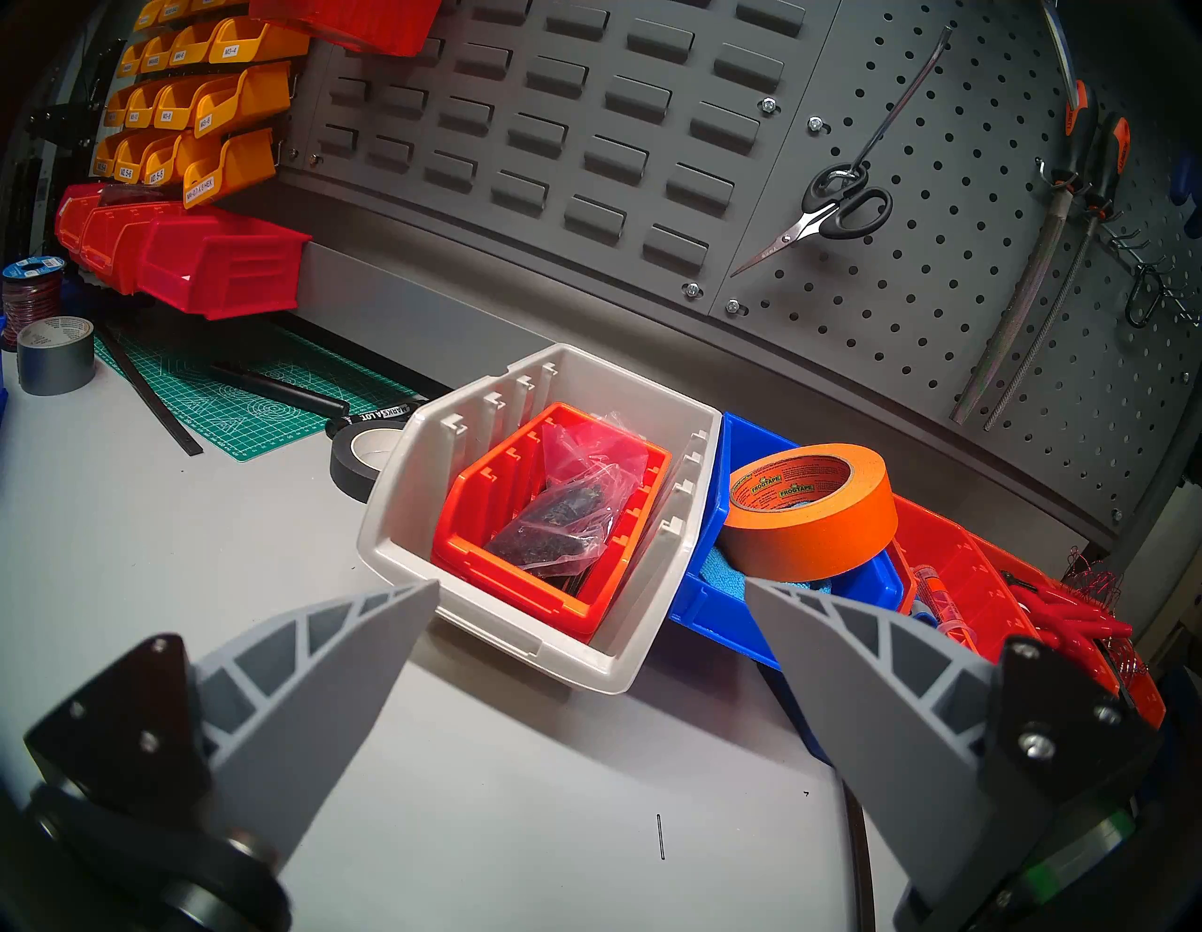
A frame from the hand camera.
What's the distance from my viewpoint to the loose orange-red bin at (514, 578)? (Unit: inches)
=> I'd estimate 10in.
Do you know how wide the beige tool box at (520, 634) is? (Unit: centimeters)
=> Probably around 15cm.
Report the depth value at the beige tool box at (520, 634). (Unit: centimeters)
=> It's roughly 21cm from the lens.
